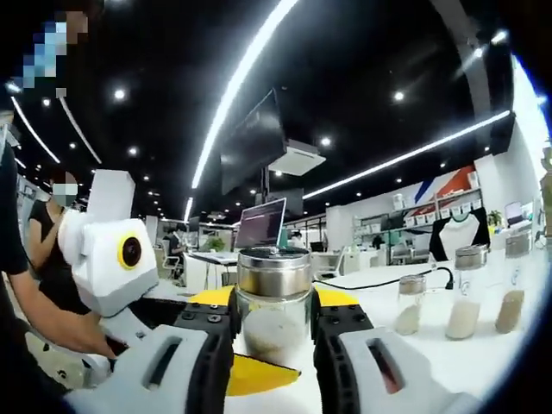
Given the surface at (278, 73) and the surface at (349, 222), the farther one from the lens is the surface at (349, 222).
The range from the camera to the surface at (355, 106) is 2.40 metres.
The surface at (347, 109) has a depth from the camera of 2.49 metres.
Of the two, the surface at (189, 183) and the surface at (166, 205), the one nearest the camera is the surface at (189, 183).
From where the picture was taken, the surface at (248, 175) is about 0.84 metres away.
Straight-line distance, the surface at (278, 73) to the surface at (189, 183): 4.05 metres.
